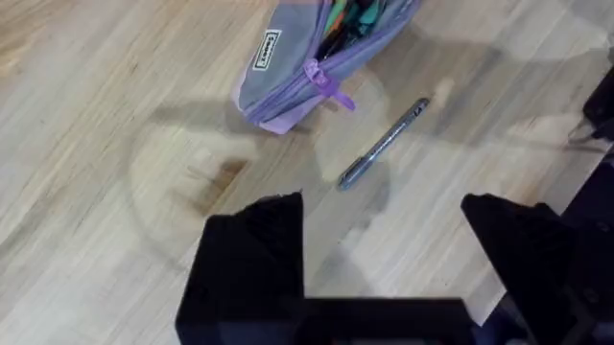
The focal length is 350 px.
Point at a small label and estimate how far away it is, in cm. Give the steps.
Pixel: (271, 34)
Edge pixels: (258, 70), (274, 30)
Size in pixels = sqrt((274 - 258)^2 + (70 - 30)^2) = 43 px
True size: about 4.0 cm
Depth = focal length * true size / size in pixels = 350 * 4.0 / 43 = 32.6 cm
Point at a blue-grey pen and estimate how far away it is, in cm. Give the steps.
Pixel: (352, 173)
Edge pixels: (338, 188), (427, 100)
Size in pixels = sqrt((427 - 338)^2 + (188 - 100)^2) = 125 px
True size: about 14.4 cm
Depth = focal length * true size / size in pixels = 350 * 14.4 / 125 = 40.3 cm
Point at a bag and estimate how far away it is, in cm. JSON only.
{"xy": [289, 81], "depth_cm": 29.2}
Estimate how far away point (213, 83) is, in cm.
36.5
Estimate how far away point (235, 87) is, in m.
0.370
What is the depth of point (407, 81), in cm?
40.3
